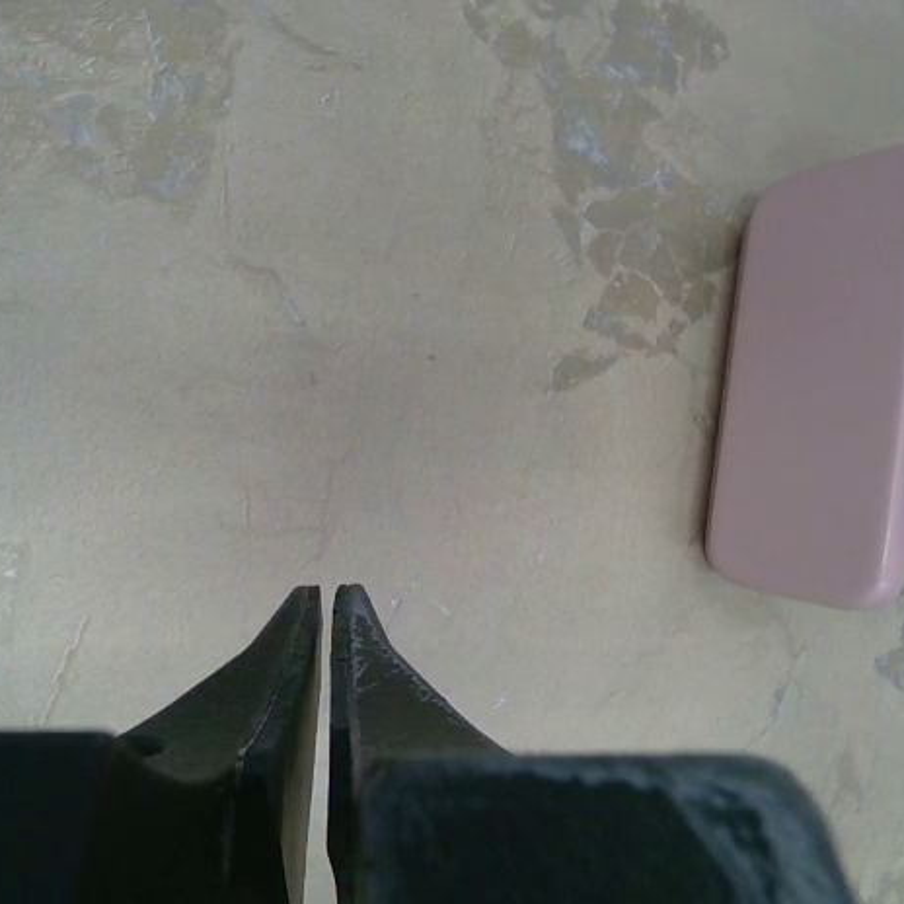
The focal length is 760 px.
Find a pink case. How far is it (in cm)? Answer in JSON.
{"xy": [848, 242], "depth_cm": 26.9}
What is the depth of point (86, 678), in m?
0.240
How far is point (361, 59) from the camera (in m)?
0.262
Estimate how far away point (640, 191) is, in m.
0.308
